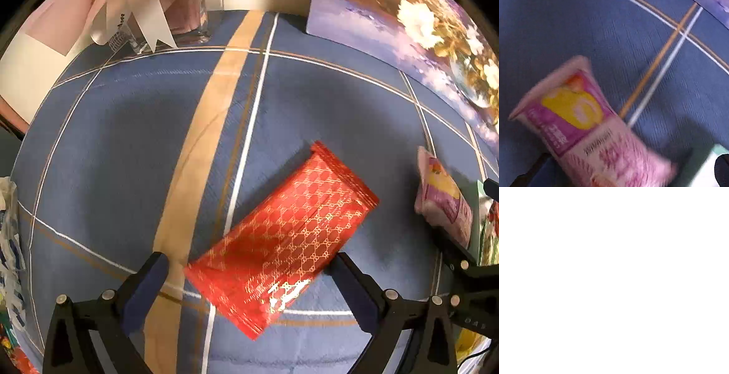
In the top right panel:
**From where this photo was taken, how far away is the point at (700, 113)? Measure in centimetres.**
Close to 16.6 centimetres.

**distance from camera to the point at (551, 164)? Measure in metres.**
Roughly 0.101 metres.

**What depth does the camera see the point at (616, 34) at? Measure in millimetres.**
The point at (616, 34) sits about 173 millimetres away.

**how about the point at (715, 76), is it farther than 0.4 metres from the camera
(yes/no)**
No.

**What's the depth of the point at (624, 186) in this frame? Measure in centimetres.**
Depth: 10.2 centimetres.

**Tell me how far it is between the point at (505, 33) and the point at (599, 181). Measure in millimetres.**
My estimate is 152 millimetres.

